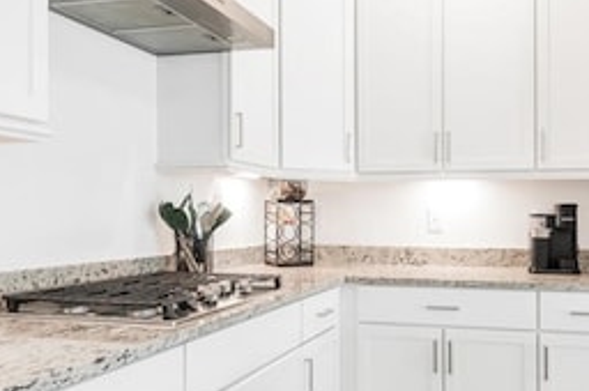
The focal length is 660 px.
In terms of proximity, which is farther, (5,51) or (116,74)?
(116,74)

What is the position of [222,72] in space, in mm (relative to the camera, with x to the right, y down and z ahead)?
(-271, -468, 2712)

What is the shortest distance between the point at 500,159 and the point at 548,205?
45 cm

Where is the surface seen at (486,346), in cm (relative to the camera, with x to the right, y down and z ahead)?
(81, 64, 267)

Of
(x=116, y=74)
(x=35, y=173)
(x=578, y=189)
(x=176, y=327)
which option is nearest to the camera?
(x=176, y=327)

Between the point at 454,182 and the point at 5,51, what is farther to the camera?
the point at 454,182

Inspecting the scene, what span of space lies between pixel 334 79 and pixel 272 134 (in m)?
0.48

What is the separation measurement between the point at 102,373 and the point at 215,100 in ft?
5.34

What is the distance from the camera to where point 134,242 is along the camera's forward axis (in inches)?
102

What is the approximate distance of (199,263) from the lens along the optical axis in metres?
2.69

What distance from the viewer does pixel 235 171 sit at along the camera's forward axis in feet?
8.96

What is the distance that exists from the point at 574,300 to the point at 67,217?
1.91 meters

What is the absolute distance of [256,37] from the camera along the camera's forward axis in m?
2.49

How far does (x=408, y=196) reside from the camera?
347 cm

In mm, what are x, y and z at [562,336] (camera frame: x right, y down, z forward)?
(1088, 575, 2548)

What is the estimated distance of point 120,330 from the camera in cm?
153

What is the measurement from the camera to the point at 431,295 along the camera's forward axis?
9.08ft

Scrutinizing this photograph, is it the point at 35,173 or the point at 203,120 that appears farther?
the point at 203,120

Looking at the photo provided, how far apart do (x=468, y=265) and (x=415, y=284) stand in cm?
66

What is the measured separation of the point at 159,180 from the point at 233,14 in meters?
0.81

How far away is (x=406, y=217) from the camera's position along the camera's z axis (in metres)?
3.47

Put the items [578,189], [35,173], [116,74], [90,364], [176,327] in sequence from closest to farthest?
[90,364] < [176,327] < [35,173] < [116,74] < [578,189]

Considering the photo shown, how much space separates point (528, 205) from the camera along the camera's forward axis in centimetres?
325
